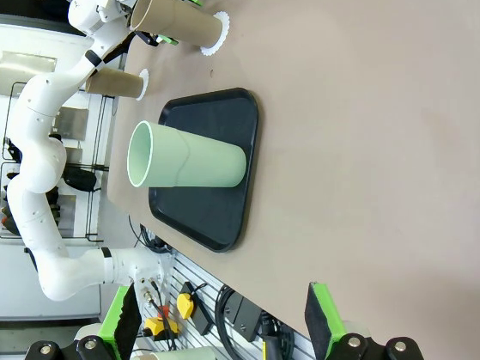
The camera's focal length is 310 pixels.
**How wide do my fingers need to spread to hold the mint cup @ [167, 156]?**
Approximately 7.2 cm

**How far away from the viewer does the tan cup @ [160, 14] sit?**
Approximately 46.3 cm

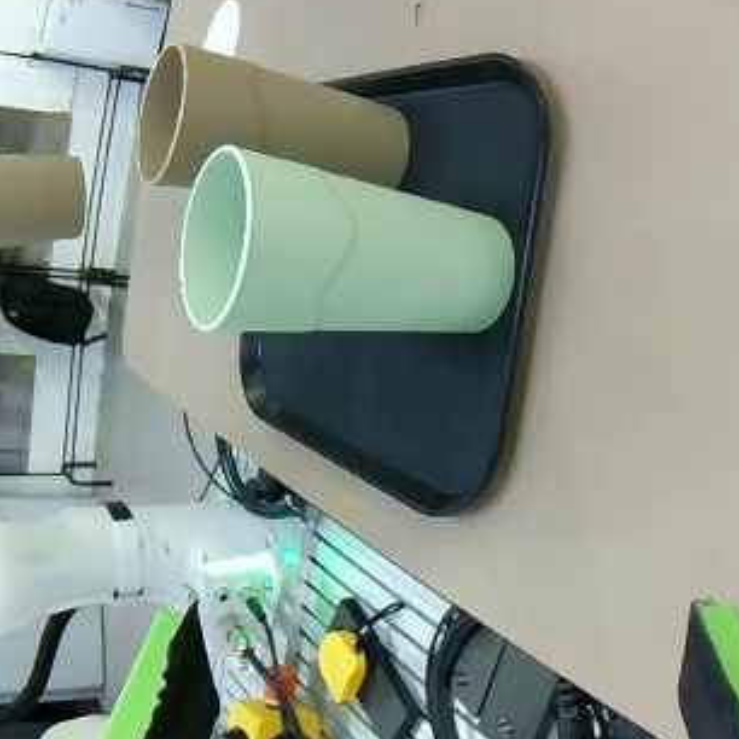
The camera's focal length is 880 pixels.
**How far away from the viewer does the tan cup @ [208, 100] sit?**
Approximately 45.9 cm

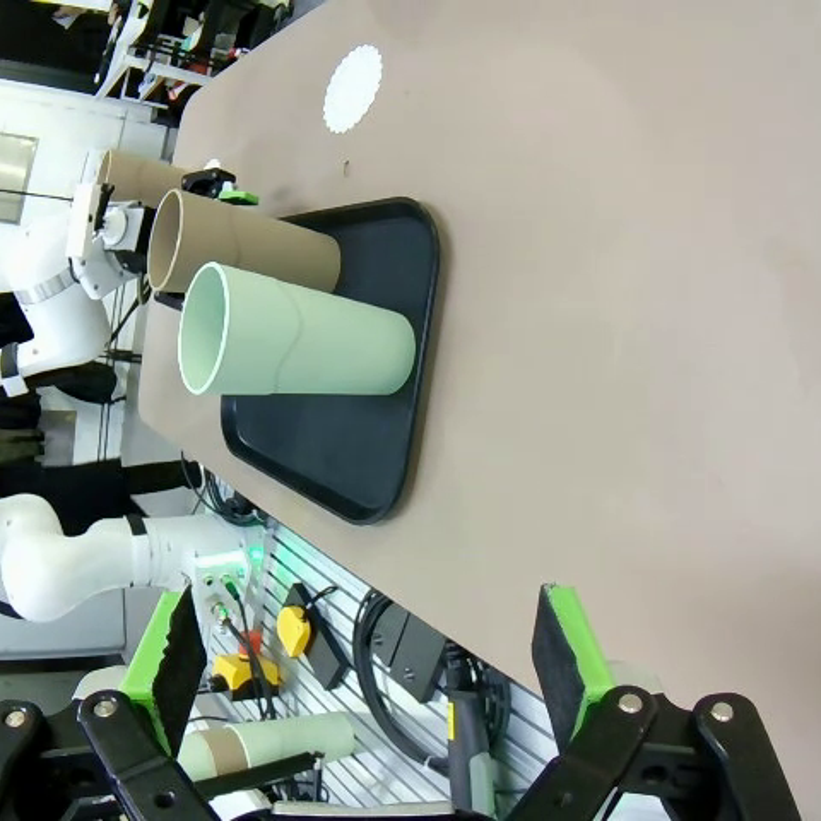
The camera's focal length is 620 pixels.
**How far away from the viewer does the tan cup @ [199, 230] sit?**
Approximately 46.2 cm

